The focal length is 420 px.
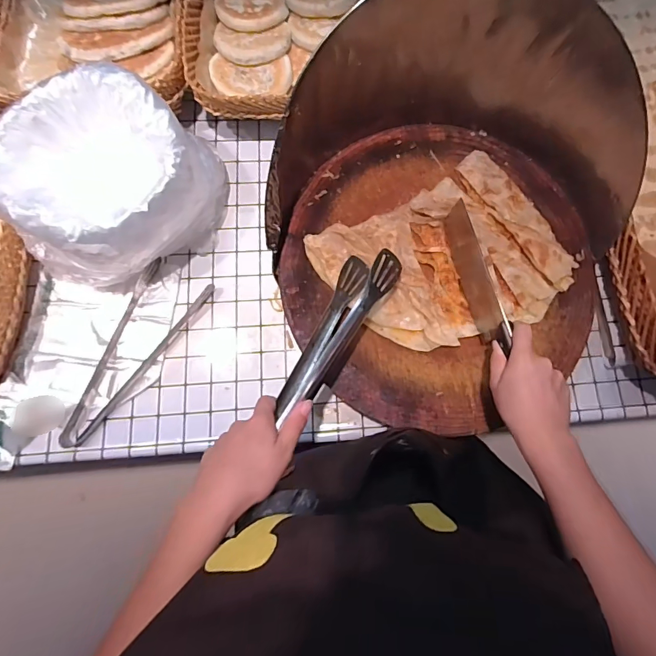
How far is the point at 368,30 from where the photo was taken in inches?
15.56

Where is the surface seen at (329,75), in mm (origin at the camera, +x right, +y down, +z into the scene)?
(3, -279, 423)

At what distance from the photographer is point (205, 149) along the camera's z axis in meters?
0.600

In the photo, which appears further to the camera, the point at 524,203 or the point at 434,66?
the point at 524,203

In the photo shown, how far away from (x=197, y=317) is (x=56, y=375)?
0.200m

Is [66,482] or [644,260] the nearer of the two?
[644,260]

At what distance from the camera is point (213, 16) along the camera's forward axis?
0.604m

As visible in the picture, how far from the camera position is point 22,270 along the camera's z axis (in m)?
0.602

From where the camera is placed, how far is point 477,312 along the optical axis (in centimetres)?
57.1

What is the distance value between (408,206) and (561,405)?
339 millimetres

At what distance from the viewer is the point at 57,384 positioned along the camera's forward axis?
2.082 feet

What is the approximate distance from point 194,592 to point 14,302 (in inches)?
19.37

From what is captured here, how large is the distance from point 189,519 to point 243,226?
1.405ft

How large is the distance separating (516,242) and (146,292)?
1.821ft

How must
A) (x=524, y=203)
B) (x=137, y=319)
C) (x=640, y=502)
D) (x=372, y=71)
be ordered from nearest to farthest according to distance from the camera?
(x=372, y=71), (x=524, y=203), (x=137, y=319), (x=640, y=502)

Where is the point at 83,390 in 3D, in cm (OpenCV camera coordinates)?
(-33.3, 7.9, 62.9)

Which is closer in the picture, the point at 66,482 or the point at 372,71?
the point at 372,71

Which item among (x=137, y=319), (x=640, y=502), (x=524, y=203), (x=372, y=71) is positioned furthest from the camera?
(x=640, y=502)

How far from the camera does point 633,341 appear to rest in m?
0.549

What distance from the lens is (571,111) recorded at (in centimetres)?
52.1

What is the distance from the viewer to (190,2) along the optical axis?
56.2 cm

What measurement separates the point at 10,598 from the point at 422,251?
166.5cm

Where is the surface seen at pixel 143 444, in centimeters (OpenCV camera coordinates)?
(-25.3, 15.6, 64.0)
